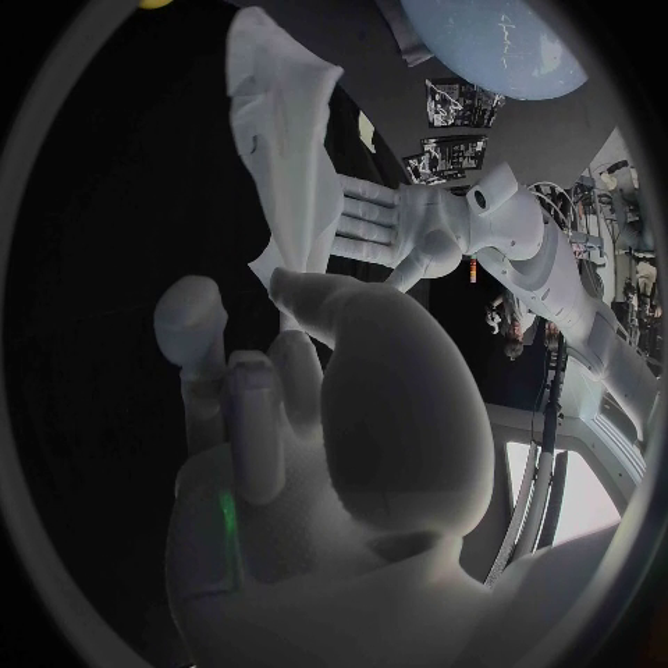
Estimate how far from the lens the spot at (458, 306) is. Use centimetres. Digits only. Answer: 212.5
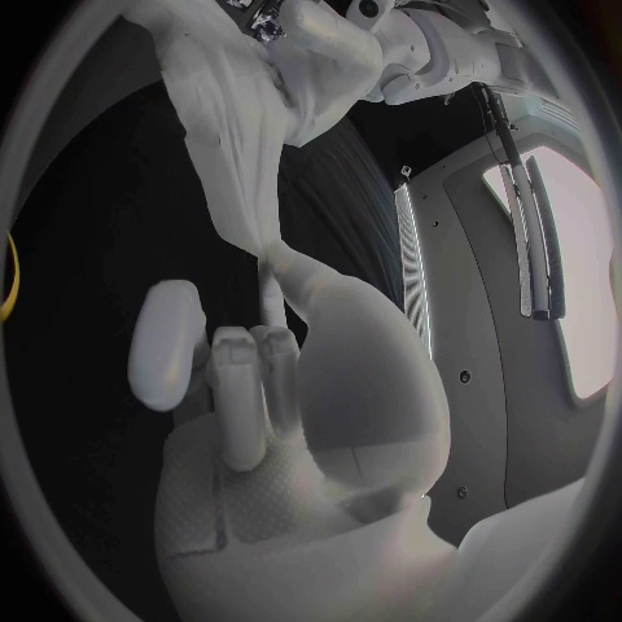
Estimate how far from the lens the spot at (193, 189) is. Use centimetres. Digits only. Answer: 44.4
